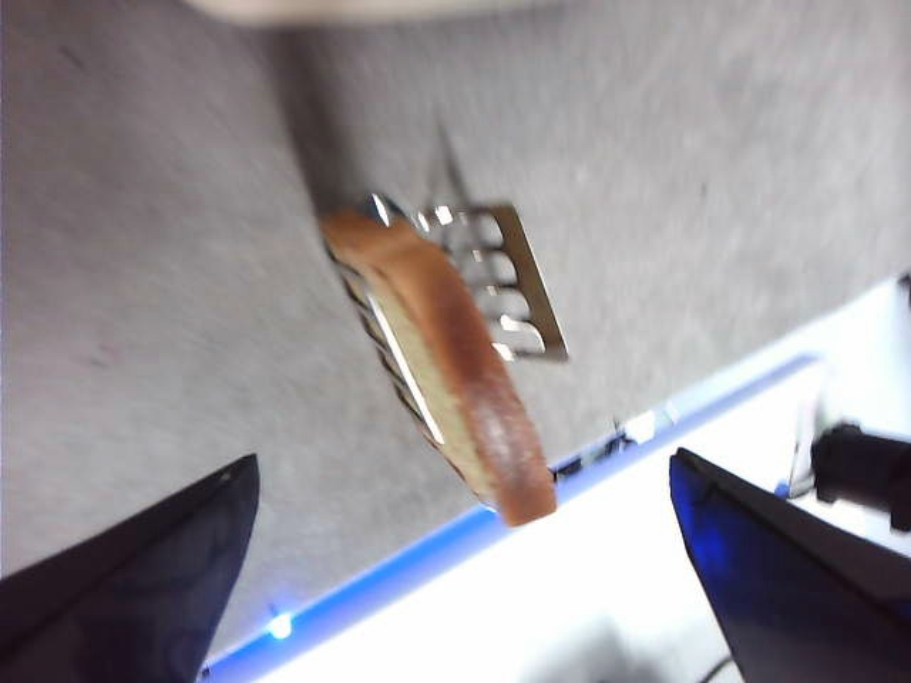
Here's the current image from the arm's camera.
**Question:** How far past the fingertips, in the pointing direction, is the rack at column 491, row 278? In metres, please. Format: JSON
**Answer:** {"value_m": 0.230}

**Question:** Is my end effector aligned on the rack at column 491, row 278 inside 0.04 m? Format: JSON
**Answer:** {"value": true}

